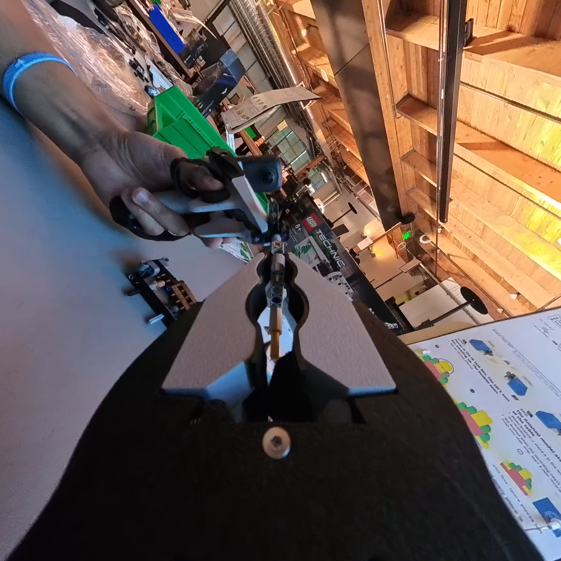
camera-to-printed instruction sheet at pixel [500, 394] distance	390 mm
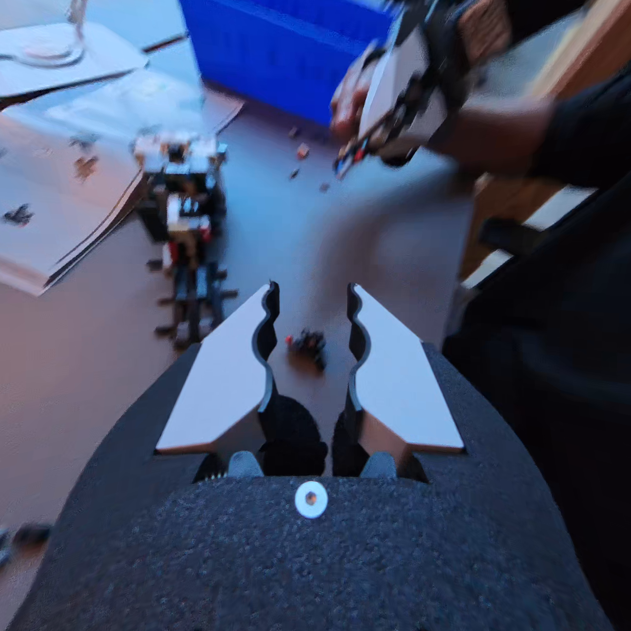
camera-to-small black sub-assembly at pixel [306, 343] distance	224 mm
